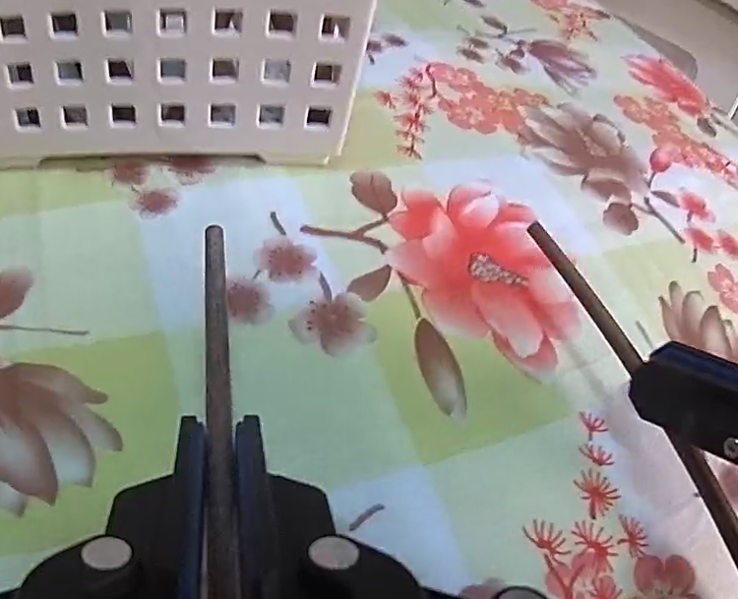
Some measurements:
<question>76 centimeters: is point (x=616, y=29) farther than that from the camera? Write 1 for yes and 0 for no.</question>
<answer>0</answer>
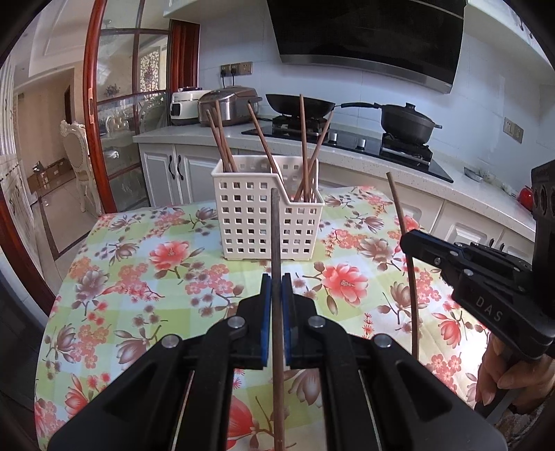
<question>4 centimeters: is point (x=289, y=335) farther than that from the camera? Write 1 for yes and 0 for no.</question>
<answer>1</answer>
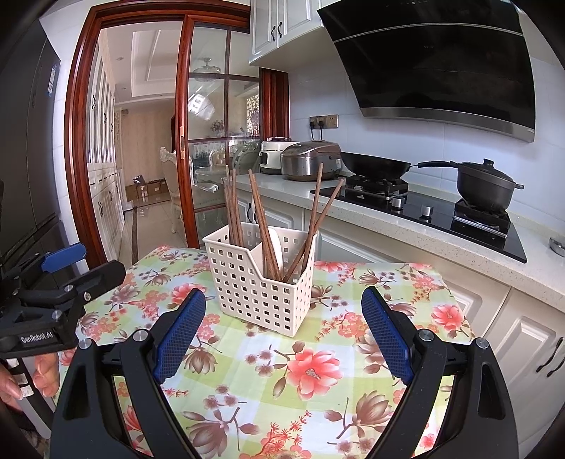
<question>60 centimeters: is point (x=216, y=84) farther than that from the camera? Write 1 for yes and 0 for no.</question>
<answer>1</answer>
